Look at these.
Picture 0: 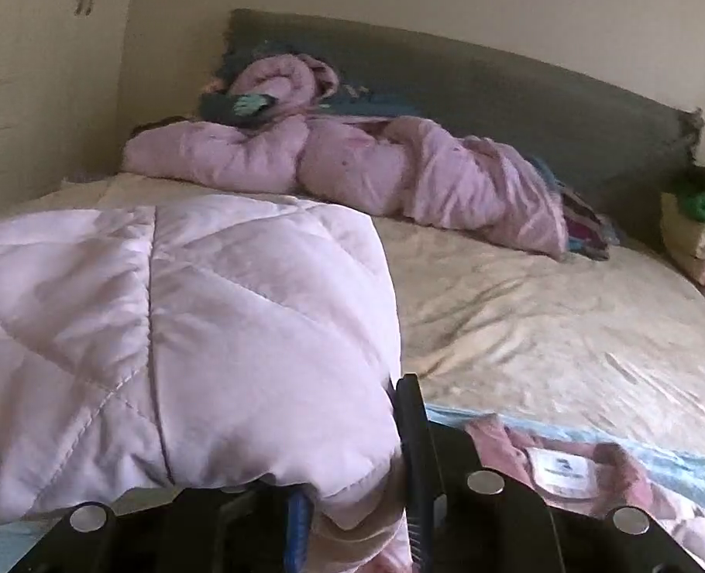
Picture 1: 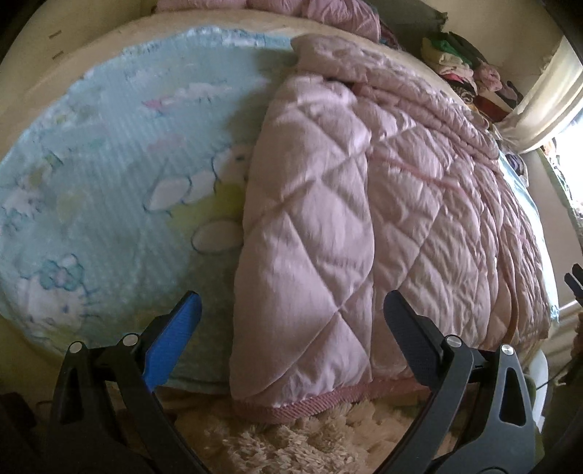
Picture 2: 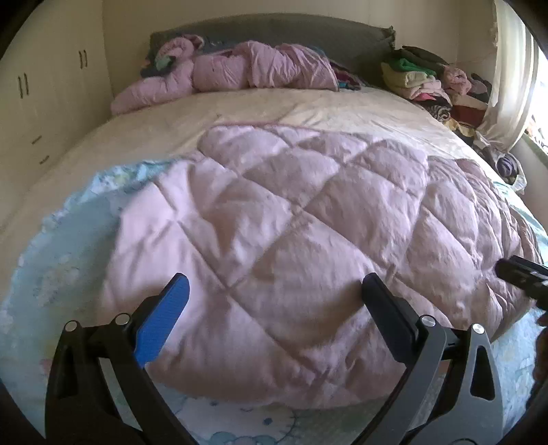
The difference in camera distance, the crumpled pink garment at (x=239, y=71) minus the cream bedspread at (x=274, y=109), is 0.26 m.
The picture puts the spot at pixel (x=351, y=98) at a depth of 0.87 m.
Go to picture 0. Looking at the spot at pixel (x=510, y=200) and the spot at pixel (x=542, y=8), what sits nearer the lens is the spot at pixel (x=510, y=200).
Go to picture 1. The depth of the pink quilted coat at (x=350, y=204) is 0.13 m.
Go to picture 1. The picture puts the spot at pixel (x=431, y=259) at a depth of 0.14 m.
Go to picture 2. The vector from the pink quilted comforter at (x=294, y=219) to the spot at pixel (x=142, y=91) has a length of 1.28 m.
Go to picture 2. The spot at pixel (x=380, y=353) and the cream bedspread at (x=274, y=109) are 0.73 m apart.
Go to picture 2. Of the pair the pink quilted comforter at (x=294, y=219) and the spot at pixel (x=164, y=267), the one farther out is the pink quilted comforter at (x=294, y=219).
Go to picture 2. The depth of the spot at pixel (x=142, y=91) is 0.87 m.
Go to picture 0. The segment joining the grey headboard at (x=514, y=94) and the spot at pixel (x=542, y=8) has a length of 0.48 m.
